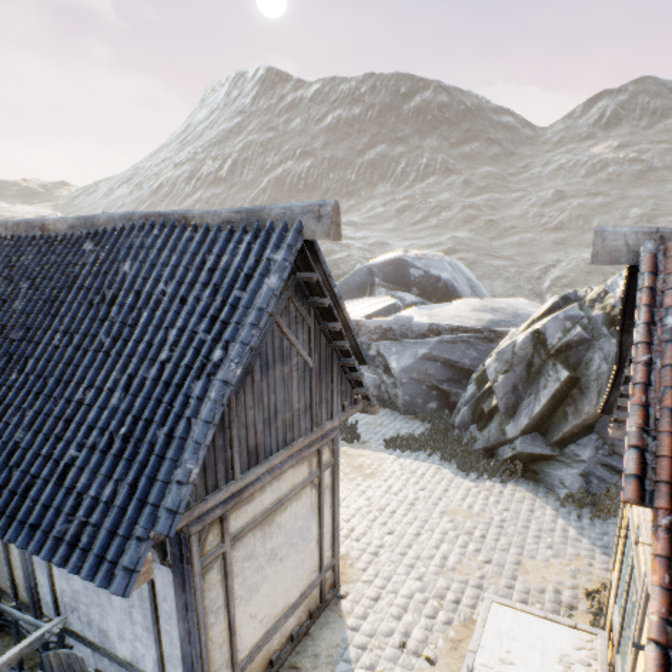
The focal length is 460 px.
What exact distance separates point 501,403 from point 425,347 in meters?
4.45

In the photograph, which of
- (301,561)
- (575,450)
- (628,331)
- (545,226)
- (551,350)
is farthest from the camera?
(545,226)

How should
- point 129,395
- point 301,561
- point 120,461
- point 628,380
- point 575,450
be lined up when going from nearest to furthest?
point 120,461 < point 129,395 < point 628,380 < point 301,561 < point 575,450

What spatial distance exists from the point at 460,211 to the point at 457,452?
58549 mm

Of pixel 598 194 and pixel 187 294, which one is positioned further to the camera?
pixel 598 194

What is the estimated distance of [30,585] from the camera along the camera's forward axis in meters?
6.37

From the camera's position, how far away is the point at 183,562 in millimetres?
4662

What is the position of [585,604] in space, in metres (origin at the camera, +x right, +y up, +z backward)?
(4.15, -4.45, -7.01)

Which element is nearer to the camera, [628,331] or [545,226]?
[628,331]

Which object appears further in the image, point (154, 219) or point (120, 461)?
point (154, 219)

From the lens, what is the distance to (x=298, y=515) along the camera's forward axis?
6.34 m

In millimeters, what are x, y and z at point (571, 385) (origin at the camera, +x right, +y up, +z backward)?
(5972, -1275, -11087)

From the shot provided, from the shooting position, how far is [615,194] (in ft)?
209

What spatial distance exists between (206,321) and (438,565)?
6.35 m

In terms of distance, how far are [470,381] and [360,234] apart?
160 ft

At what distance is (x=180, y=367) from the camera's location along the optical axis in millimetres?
4735

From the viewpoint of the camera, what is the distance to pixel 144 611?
519cm

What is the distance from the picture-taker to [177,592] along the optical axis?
4757 millimetres

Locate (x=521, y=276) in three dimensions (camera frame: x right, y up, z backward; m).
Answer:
(18.16, 5.75, -43.77)

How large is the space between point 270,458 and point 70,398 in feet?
7.49

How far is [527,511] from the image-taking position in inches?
384

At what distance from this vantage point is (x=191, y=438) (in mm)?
4171

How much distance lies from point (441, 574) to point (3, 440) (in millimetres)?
6894
